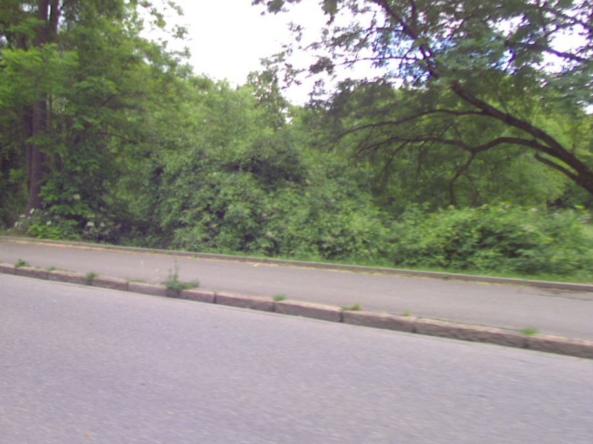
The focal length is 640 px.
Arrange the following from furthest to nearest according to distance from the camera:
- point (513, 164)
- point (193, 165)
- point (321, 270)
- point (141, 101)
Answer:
1. point (513, 164)
2. point (141, 101)
3. point (193, 165)
4. point (321, 270)

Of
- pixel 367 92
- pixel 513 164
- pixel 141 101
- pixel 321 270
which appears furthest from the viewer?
pixel 513 164

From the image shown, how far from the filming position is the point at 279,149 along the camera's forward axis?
44.3ft

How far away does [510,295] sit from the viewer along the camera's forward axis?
8.07 m

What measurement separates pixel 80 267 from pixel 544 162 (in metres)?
14.2

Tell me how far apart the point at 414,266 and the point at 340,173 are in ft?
12.1

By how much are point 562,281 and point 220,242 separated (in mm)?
6142

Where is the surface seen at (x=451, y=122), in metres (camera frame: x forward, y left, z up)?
(23.76, -5.34, 3.45)

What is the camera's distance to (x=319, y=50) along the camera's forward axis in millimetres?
22991

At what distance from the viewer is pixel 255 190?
1273cm

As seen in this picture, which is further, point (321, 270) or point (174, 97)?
point (174, 97)

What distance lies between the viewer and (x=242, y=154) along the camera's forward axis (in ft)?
43.0

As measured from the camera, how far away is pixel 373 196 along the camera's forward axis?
46.8ft

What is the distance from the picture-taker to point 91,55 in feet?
47.5

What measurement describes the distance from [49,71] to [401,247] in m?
8.05

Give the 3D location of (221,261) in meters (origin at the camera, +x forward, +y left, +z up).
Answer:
(11.31, 1.33, -0.67)

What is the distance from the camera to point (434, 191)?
24625 millimetres

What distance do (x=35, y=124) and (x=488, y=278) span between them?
36.7ft

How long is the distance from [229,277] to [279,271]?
0.85 m

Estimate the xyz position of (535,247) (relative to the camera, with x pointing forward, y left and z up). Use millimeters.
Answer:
(10785, -3619, -356)

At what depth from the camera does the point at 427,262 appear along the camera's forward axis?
36.3 ft

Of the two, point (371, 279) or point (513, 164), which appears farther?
point (513, 164)

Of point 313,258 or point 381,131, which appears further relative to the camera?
point 381,131
